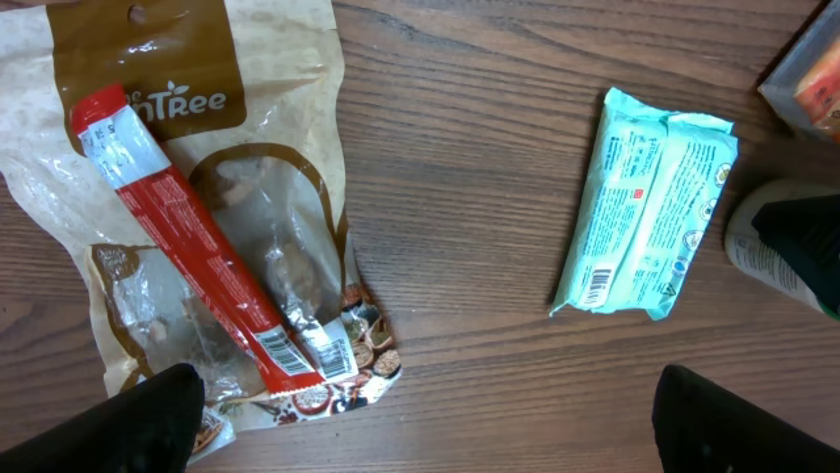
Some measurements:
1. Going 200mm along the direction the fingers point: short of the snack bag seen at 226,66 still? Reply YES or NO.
NO
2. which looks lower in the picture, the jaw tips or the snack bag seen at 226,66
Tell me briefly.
In the picture, the jaw tips appear lower than the snack bag seen at 226,66.
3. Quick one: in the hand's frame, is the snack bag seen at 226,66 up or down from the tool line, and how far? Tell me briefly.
Move 5.8cm up.
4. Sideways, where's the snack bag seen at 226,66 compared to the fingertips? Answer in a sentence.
The arm's lateral step to align the jaws with the snack bag seen at 226,66 is 8.1cm to the left.
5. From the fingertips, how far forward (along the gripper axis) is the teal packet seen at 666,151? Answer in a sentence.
To be level with the teal packet seen at 666,151, the gripper must still advance 14.5cm.
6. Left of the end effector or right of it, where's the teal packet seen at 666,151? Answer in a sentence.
In the photo, the teal packet seen at 666,151 is found to the right of the gripper.
